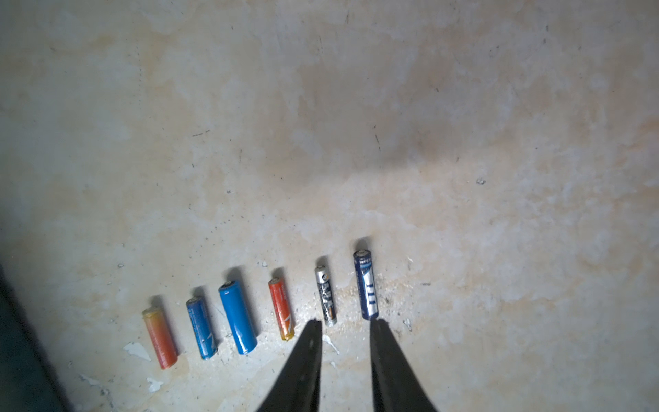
[request] Tell me the sideways distance I'd have to cover to line up with the blue battery near (230, 289). Roughly is fine.
[reply] Left by 3 inches.
[request] how far ahead along the gripper direction is the blue battery near (230, 289)
Roughly is fine.
[reply] Around 2 inches.
